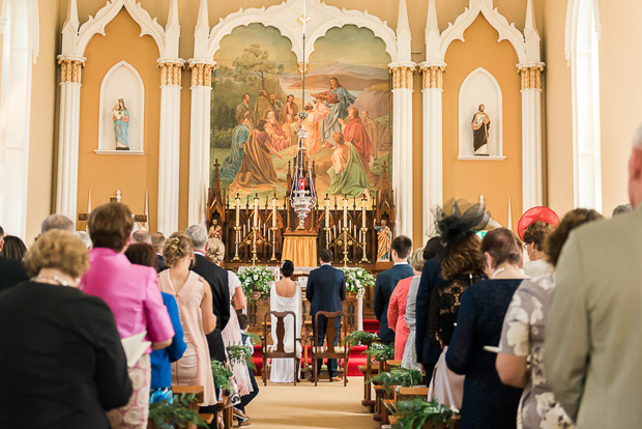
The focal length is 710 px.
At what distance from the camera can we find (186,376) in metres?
5.02

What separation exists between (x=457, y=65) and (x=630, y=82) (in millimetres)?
4879

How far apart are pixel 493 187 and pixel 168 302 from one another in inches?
474

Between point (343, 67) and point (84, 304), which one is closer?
point (84, 304)

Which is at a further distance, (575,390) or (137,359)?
(137,359)

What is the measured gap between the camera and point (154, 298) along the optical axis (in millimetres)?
3482

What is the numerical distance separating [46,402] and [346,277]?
29.2 ft

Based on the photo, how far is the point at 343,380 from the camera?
10.5 metres

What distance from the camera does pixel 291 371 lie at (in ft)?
33.7

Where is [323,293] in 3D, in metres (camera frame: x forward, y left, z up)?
(10.28, -0.04, -1.14)

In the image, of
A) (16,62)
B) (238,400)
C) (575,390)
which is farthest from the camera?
(16,62)

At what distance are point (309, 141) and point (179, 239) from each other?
10.8 metres

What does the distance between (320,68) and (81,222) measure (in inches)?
239

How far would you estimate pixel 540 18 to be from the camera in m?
15.6

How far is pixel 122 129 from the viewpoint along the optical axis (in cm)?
1509

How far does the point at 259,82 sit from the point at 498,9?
5.47 meters

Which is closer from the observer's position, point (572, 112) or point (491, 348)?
point (491, 348)

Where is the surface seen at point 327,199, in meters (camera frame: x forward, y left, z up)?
(14.92, -0.14, 0.31)

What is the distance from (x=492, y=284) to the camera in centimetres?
346

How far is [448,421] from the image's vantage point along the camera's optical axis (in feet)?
13.7

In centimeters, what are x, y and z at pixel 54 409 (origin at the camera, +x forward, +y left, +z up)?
(280, 105, -77)

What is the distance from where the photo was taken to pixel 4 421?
278 centimetres

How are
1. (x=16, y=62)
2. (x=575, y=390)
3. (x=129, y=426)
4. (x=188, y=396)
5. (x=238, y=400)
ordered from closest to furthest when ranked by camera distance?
(x=575, y=390)
(x=129, y=426)
(x=188, y=396)
(x=238, y=400)
(x=16, y=62)
